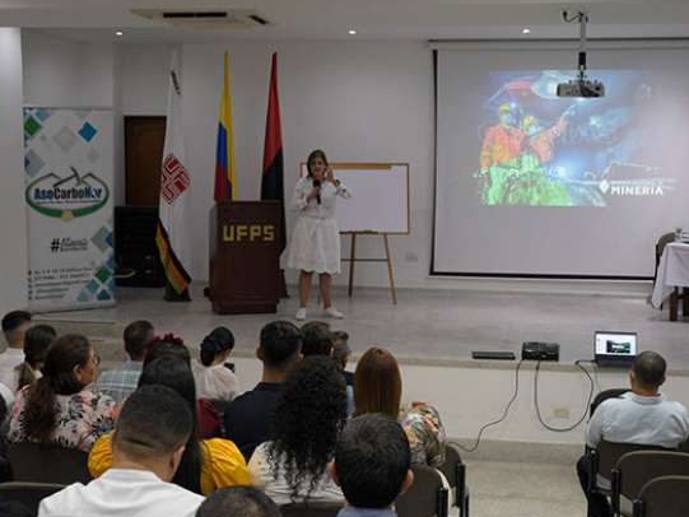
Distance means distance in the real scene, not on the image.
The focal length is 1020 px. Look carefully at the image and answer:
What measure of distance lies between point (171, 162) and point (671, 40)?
212 inches

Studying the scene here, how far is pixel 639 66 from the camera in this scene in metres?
11.0

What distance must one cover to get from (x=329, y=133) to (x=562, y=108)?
8.42ft

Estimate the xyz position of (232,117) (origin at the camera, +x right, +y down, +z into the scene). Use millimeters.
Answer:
(-1271, -1596, 11550)

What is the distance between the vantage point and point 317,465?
3.24m

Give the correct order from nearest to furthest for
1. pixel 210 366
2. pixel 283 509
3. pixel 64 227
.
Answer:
pixel 283 509 < pixel 210 366 < pixel 64 227

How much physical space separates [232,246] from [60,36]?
3.44 meters

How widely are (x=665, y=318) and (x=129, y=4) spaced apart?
5585 millimetres

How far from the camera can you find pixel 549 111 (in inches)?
440

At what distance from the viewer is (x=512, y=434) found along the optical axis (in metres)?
7.02

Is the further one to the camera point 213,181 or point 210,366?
point 213,181

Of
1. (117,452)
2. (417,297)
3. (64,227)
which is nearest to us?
(117,452)

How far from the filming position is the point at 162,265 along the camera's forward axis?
1083 cm

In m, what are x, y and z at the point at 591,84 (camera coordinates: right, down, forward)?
(1.92, -1.35, 7.96)

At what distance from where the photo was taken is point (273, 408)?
3.75 m

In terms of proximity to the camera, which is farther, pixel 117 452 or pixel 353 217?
pixel 353 217

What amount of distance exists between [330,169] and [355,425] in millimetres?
6919

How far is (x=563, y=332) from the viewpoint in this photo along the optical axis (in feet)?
28.6

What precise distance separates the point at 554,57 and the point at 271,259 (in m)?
4.03

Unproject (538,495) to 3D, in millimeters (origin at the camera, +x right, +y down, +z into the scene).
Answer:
(1161, 1426, 6148)

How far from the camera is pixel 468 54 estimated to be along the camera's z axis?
11130mm

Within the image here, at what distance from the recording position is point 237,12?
23.7 ft

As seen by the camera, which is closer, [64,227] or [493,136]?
[64,227]
